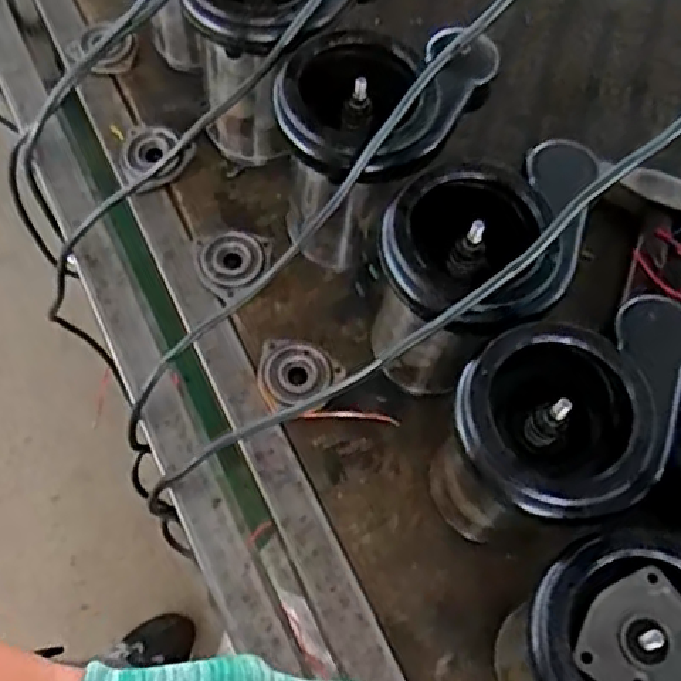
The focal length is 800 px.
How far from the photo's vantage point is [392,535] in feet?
2.006

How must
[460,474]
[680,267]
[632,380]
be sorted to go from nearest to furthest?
[632,380], [460,474], [680,267]

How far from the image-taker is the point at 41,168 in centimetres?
72.0

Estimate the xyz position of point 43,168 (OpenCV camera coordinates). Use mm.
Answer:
(-268, -155, 717)

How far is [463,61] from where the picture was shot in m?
0.597

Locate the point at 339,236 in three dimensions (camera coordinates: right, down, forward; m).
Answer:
(-0.001, -0.088, 0.673)

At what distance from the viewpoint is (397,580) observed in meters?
0.597

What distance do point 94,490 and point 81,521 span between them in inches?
2.37

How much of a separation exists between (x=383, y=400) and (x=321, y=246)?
142 millimetres

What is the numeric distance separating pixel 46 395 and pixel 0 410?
0.090 meters

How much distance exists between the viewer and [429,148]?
0.556 meters

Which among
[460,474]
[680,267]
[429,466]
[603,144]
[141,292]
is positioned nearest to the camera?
[460,474]

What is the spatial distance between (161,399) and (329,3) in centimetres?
33.2

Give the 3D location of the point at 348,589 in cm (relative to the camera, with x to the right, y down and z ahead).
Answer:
(0.6, 18.0, 58.5)

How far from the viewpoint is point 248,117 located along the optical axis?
691mm

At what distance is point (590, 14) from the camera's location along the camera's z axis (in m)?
0.847

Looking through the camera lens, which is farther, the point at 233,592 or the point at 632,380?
the point at 233,592

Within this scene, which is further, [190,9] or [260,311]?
[260,311]

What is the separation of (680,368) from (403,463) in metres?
0.230

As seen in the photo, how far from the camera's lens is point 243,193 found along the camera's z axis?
0.733m

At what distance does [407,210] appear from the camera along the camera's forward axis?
52.6cm

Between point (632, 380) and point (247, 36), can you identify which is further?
point (247, 36)

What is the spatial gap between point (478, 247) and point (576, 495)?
173 mm
